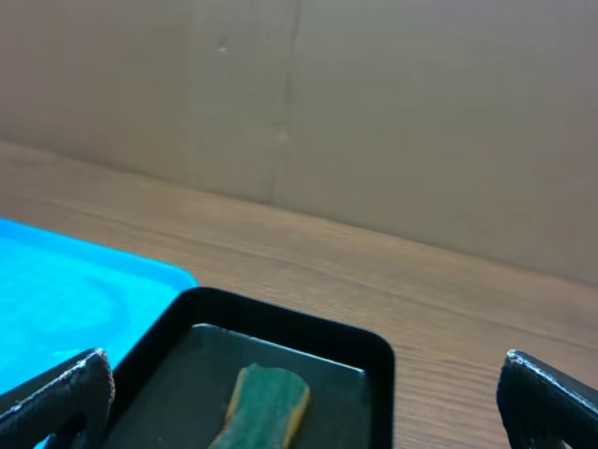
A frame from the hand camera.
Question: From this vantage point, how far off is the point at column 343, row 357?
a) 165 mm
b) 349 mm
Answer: b

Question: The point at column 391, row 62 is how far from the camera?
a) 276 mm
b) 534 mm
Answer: b

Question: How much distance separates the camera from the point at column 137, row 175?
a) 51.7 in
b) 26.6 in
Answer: b

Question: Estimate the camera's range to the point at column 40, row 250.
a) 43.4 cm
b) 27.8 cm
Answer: a

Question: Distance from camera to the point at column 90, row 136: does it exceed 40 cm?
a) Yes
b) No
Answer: a

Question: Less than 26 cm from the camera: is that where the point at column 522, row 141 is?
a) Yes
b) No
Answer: b

